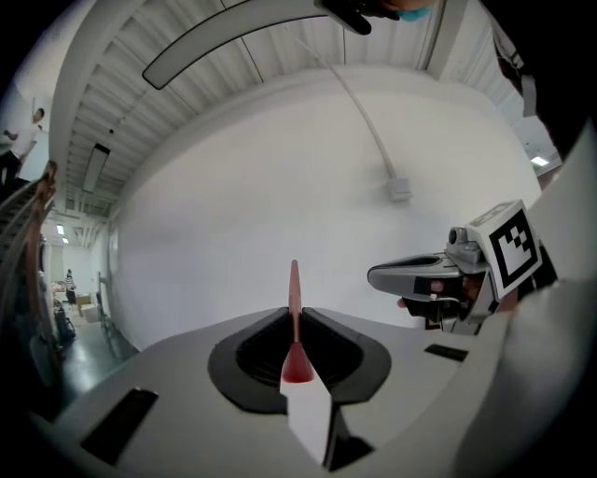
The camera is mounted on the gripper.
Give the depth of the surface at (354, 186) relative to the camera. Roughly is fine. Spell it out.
Fifty-four centimetres
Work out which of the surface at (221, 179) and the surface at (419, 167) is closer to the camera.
The surface at (419, 167)
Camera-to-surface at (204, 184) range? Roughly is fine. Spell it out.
Seventy-five centimetres
